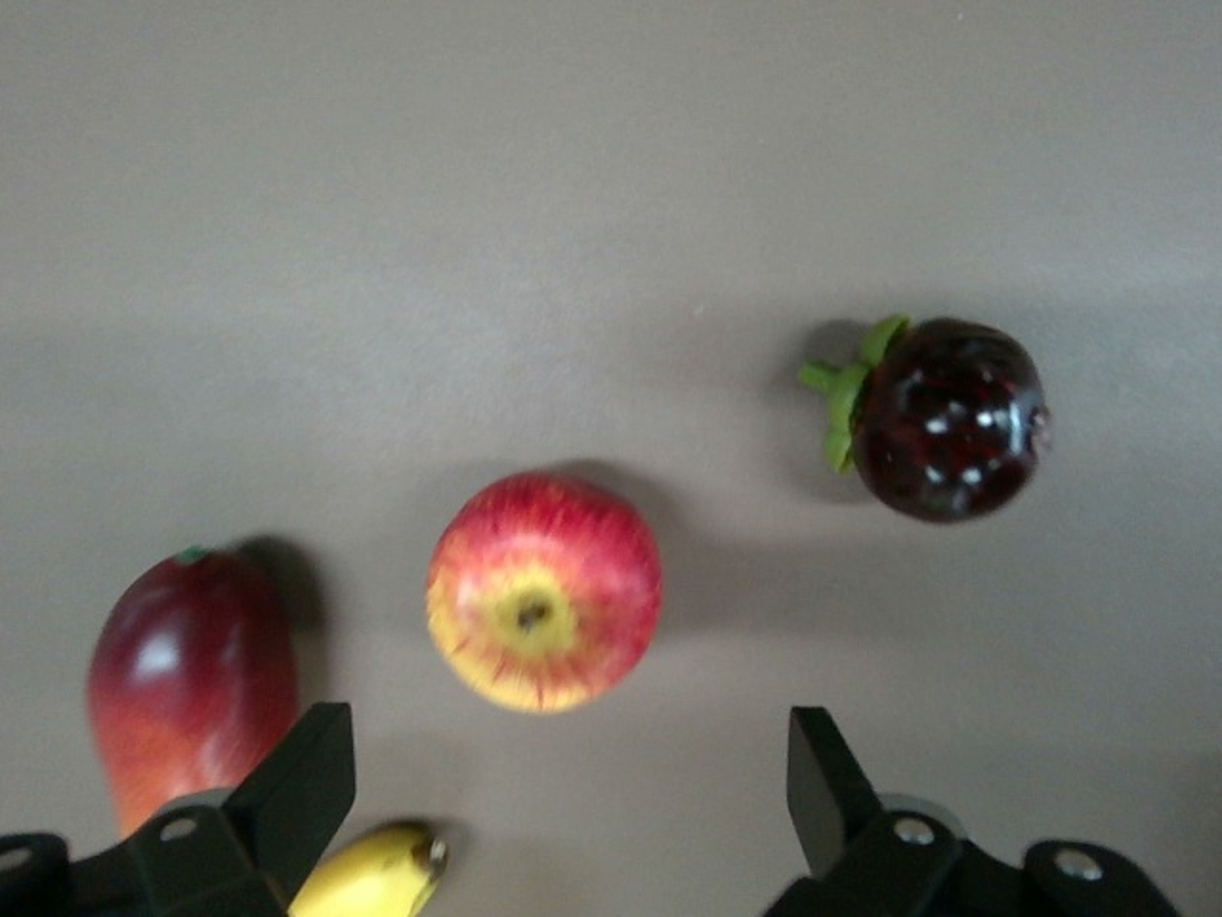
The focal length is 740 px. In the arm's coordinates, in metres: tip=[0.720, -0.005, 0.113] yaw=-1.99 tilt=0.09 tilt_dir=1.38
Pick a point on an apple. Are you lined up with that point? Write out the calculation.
Apple: at (545, 589)
Going straight down, the gripper lands at: (598, 659)
Offset right in the picture: about -0.015 m
Offset up in the picture: about 0.021 m
Picture right, in the arm's axes = (cos(yaw), sin(yaw)) = (cos(-1.99), sin(-1.99)) = (-0.407, -0.913)
Picture up, in the arm's axes = (-sin(yaw), cos(yaw)) = (0.913, -0.407)
Move = offset right * picture right + offset up * picture up = -0.015 * (-0.407, -0.913) + 0.021 * (0.913, -0.407) = (0.025, 0.005) m
Target = tip + move = (0.720, -0.005) + (0.025, 0.005) = (0.745, 0.000) m
Length of the move = sqrt(0.025^2 + 0.005^2) = 0.025 m
Lined up (within 0.02 m)? 0.025 >= 0.02, so no
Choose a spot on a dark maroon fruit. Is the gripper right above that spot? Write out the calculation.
Dark maroon fruit: at (948, 421)
Going straight down, the gripper lands at: (598, 659)
Offset right in the picture: about 0.100 m
Offset up in the picture: about 0.068 m
Picture right, in the arm's axes = (cos(yaw), sin(yaw)) = (cos(-1.99), sin(-1.99)) = (-0.407, -0.913)
Picture up, in the arm's axes = (-sin(yaw), cos(yaw)) = (0.913, -0.407)
Move = offset right * picture right + offset up * picture up = 0.100 * (-0.407, -0.913) + 0.068 * (0.913, -0.407) = (0.021, -0.119) m
Target = tip + move = (0.720, -0.005) + (0.021, -0.119) = (0.741, -0.124) m
Length of the move = sqrt(0.021^2 + (-0.119)^2) = 0.121 m
Lined up (within 0.02 m)? 0.121 >= 0.02, so no
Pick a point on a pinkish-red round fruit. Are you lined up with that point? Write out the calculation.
Pinkish-red round fruit: at (191, 679)
Going straight down, the gripper lands at: (598, 659)
Offset right in the picture: about -0.135 m
Offset up in the picture: about -0.013 m
Picture right, in the arm's axes = (cos(yaw), sin(yaw)) = (cos(-1.99), sin(-1.99)) = (-0.407, -0.913)
Picture up, in the arm's axes = (-sin(yaw), cos(yaw)) = (0.913, -0.407)
Move = offset right * picture right + offset up * picture up = -0.135 * (-0.407, -0.913) + (-0.013) * (0.913, -0.407) = (0.043, 0.129) m
Target = tip + move = (0.720, -0.005) + (0.043, 0.129) = (0.763, 0.124) m
Length of the move = sqrt(0.043^2 + 0.129^2) = 0.136 m
Lined up (within 0.02 m)? 0.136 >= 0.02, so no
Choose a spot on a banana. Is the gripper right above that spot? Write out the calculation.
Banana: at (373, 872)
Going straight down, the gripper lands at: (598, 659)
Offset right in the picture: about -0.092 m
Offset up in the picture: about -0.099 m
Picture right, in the arm's axes = (cos(yaw), sin(yaw)) = (cos(-1.99), sin(-1.99)) = (-0.407, -0.913)
Picture up, in the arm's axes = (-sin(yaw), cos(yaw)) = (0.913, -0.407)
Move = offset right * picture right + offset up * picture up = -0.092 * (-0.407, -0.913) + (-0.099) * (0.913, -0.407) = (-0.053, 0.124) m
Target = tip + move = (0.720, -0.005) + (-0.053, 0.124) = (0.667, 0.119) m
Length of the move = sqrt((-0.053)^2 + 0.124^2) = 0.135 m
Lined up (within 0.02 m)? 0.135 >= 0.02, so no
